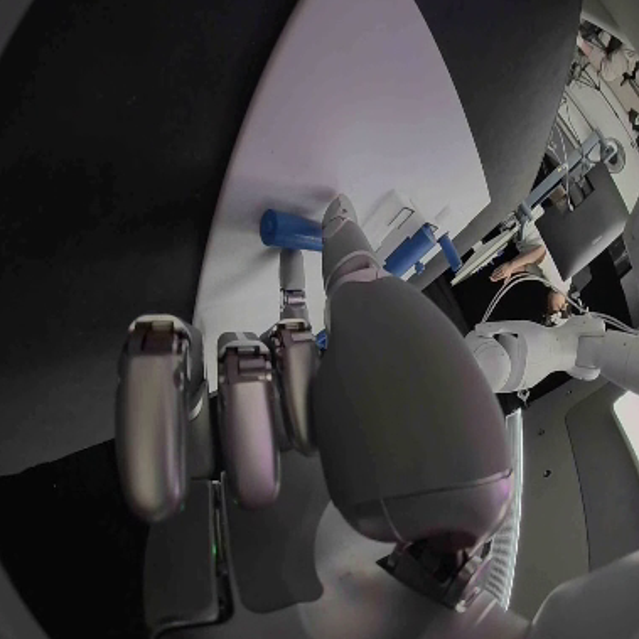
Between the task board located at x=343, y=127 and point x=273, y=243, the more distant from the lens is point x=273, y=243.
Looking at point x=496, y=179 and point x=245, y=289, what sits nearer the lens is point x=245, y=289.
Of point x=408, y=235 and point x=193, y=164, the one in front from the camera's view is point x=193, y=164.
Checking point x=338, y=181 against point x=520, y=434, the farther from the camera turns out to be point x=520, y=434.
